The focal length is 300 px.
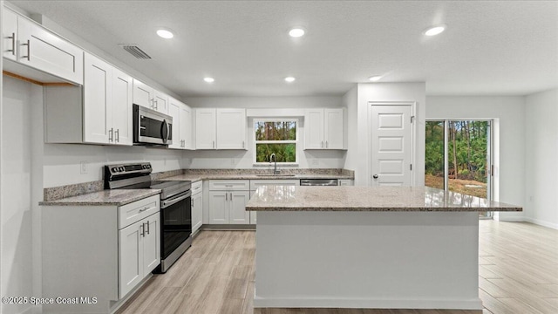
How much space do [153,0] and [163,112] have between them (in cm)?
198

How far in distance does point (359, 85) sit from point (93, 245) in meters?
3.89

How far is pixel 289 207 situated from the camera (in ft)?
7.15

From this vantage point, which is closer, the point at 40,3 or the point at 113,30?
the point at 40,3

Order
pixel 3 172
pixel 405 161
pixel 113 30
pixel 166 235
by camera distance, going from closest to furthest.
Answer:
pixel 3 172, pixel 113 30, pixel 166 235, pixel 405 161

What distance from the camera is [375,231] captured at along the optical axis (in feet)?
8.08

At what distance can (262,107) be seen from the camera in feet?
18.0

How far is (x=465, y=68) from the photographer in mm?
3830

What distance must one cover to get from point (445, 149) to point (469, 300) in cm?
383

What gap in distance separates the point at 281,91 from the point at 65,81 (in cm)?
333

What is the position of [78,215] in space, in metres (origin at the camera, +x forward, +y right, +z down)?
(2.38, -1.61, 0.47)

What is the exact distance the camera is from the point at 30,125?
235 centimetres

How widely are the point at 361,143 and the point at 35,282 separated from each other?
406 centimetres

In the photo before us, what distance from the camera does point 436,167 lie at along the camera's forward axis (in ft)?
18.5

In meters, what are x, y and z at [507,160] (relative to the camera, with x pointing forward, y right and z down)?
(5.57, 4.30, 0.07)

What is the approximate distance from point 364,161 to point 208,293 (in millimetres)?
2935

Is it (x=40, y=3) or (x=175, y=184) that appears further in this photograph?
(x=175, y=184)

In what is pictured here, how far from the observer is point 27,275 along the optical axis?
234cm

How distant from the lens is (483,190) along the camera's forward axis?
574 centimetres

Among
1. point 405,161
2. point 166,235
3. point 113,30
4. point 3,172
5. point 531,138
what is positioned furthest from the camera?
point 531,138

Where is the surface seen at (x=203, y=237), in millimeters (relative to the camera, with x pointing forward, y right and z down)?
(4523, -1151, 1231)

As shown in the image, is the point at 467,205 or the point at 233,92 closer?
the point at 467,205

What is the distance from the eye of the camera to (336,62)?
3.58 m
